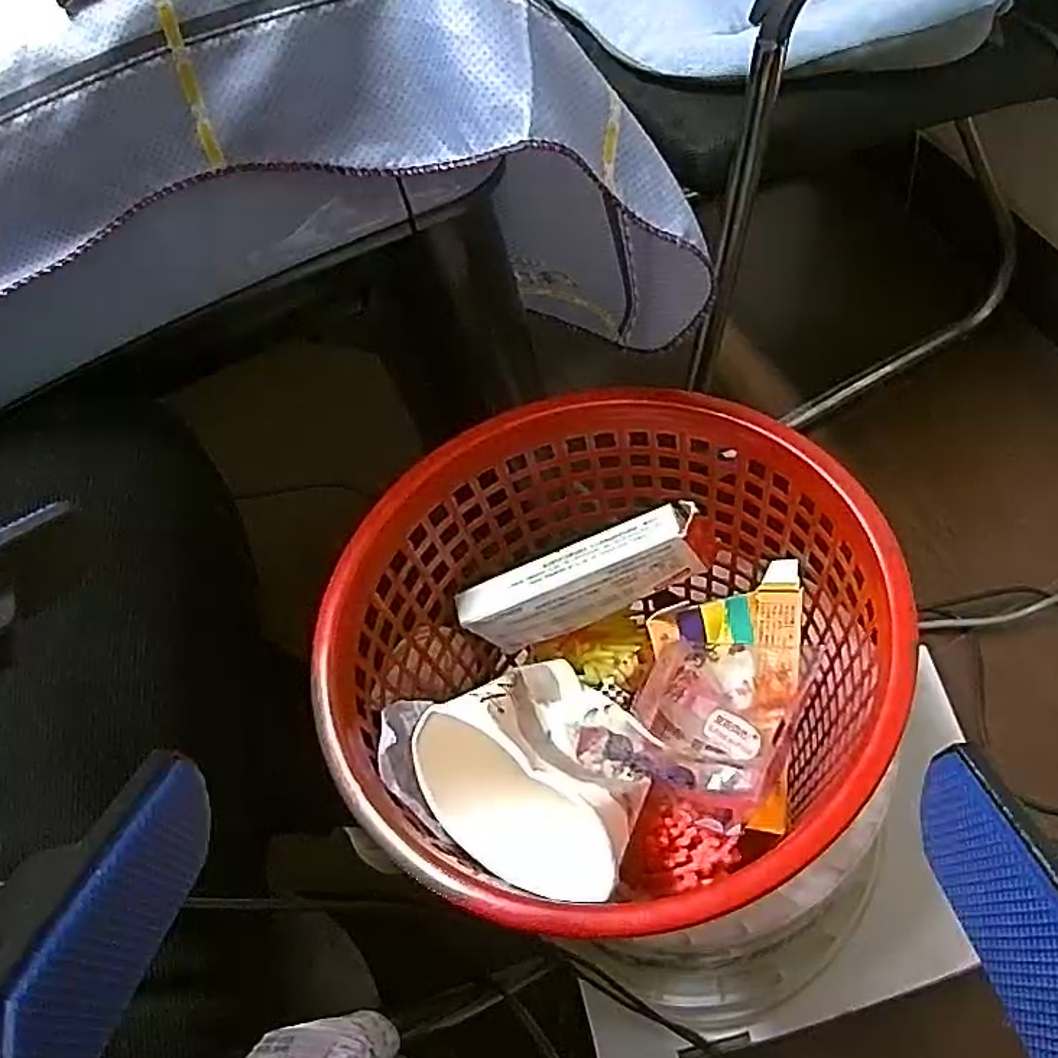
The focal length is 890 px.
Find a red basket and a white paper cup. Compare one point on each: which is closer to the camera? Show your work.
Red basket: pixel (535, 479), depth: about 37.1 cm
White paper cup: pixel (551, 837), depth: about 28.5 cm
Comparison: 28.5 < 37.1
Closer: white paper cup
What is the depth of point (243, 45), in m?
0.228
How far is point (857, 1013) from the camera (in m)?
0.643
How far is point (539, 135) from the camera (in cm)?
23.6
